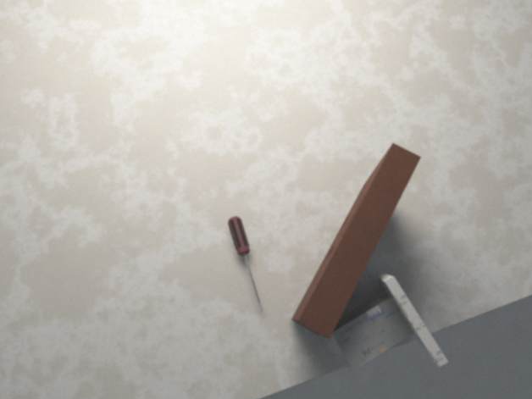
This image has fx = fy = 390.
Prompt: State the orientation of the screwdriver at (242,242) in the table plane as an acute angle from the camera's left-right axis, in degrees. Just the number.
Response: 72

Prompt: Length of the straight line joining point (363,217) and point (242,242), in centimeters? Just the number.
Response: 18

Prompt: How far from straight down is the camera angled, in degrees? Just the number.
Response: 17

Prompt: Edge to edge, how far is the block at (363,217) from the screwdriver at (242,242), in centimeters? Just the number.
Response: 4

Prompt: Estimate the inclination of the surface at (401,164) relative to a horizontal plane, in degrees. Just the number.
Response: 0

